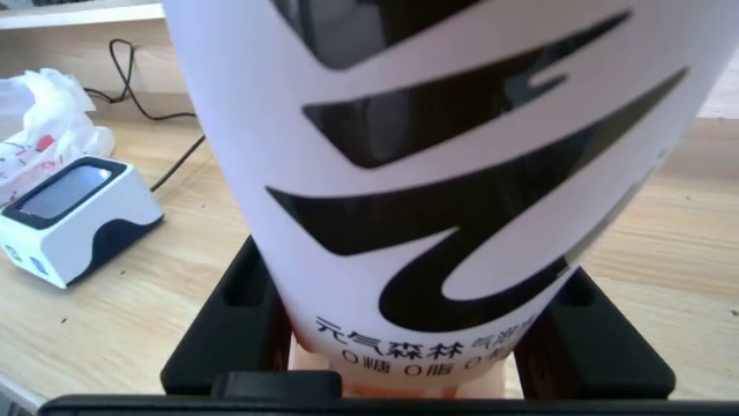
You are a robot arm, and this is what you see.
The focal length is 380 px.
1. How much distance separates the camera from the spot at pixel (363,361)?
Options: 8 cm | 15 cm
8 cm
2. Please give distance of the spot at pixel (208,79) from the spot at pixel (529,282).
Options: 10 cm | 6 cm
6 cm
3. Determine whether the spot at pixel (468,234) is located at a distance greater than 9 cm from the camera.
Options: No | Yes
No
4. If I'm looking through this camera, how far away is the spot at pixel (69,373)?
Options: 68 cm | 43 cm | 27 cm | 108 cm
27 cm
